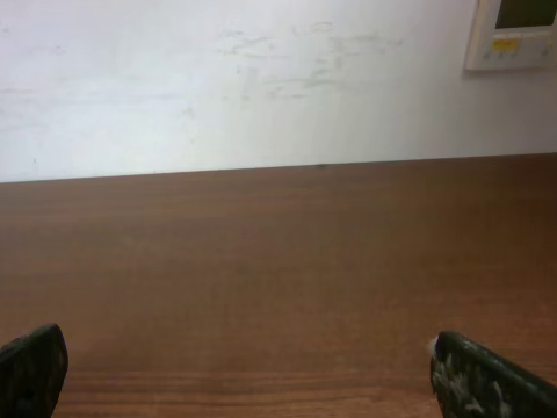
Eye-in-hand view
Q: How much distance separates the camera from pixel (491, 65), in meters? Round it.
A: 0.58 meters
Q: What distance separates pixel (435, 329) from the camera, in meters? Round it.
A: 0.33 meters
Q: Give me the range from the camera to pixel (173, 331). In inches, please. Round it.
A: 13 inches
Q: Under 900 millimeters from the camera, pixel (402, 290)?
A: yes
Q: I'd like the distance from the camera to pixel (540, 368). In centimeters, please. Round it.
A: 29 centimeters
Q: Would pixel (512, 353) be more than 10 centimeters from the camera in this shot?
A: yes
